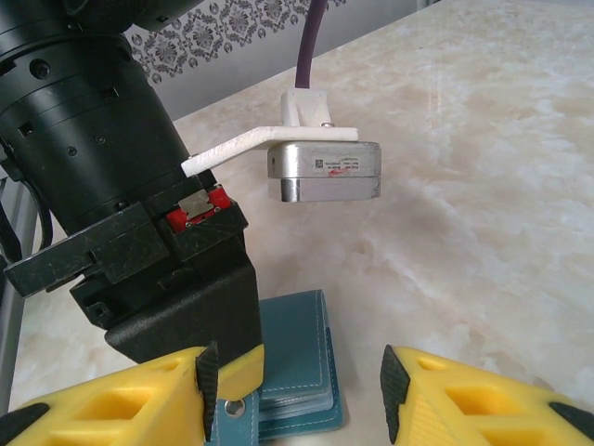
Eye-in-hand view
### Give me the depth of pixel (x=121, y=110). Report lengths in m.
0.124 meters

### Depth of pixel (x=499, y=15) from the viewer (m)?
0.499 meters

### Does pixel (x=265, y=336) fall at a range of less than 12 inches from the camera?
yes

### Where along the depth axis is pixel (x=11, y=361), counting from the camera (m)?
0.273 meters

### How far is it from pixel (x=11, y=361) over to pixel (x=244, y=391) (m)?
0.221 meters

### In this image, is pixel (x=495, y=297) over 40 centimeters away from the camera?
no

